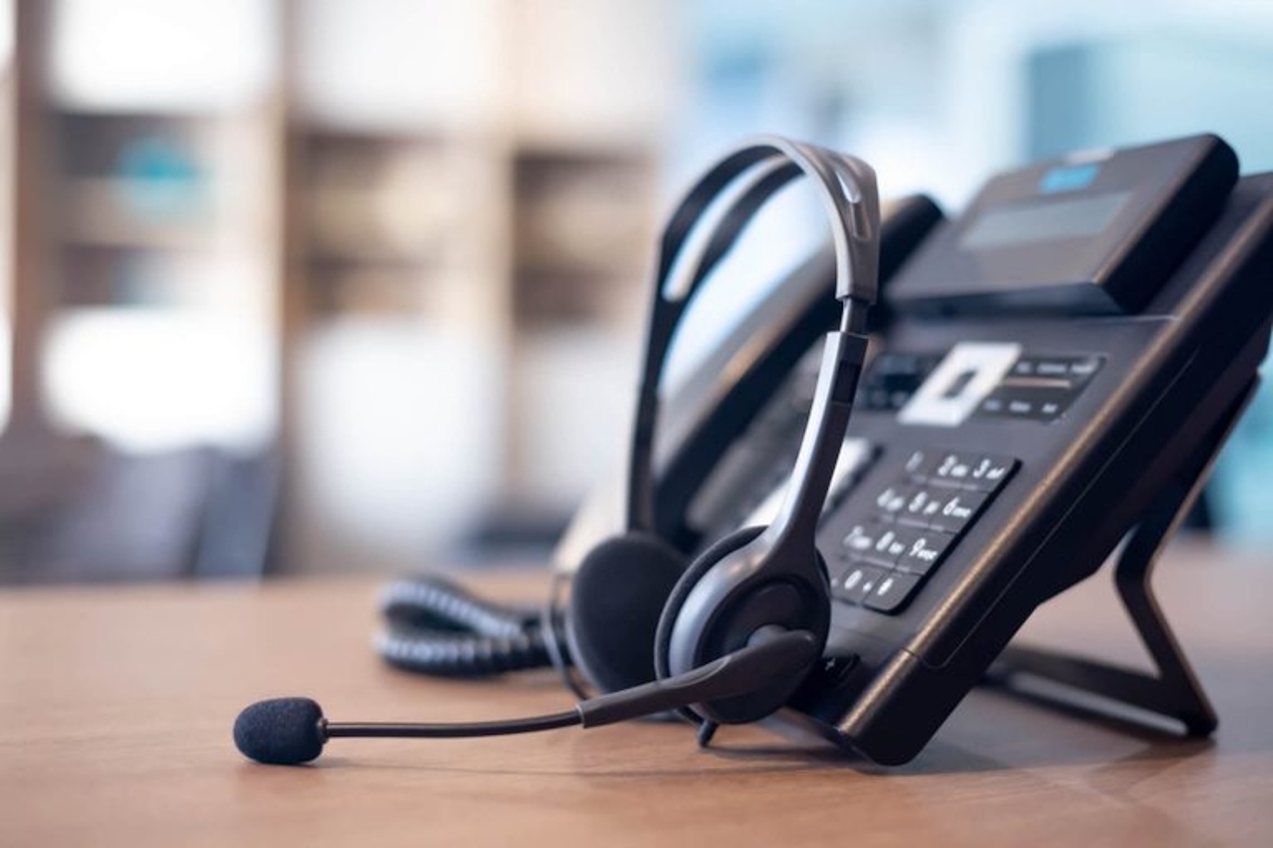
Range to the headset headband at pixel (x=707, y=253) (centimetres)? Its depth is about 76 cm.
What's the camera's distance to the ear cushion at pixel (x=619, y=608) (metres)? It's roughly 0.70 m from the lens.
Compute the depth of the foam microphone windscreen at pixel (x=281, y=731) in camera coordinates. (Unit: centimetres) 64 cm from the camera.
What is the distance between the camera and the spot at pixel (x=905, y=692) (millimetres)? The spot at pixel (x=905, y=692) sits about 636 mm away.
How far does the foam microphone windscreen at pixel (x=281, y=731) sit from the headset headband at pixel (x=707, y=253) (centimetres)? The distance is about 23 cm.
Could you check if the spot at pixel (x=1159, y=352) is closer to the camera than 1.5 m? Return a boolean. true
